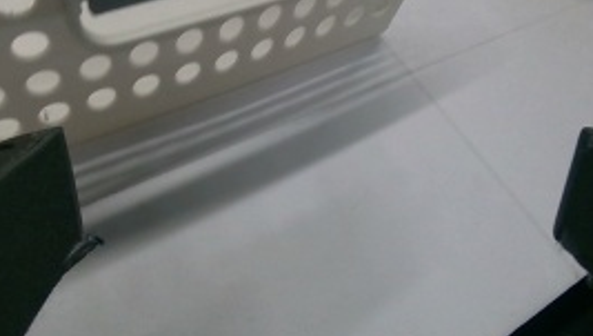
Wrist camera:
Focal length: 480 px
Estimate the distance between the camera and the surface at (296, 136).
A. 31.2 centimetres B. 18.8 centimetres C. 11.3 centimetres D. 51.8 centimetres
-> B
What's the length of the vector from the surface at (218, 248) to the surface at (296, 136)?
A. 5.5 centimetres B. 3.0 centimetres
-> A
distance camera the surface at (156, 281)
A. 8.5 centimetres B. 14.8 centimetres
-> B
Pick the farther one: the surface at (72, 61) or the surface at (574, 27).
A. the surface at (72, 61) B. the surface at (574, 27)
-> B
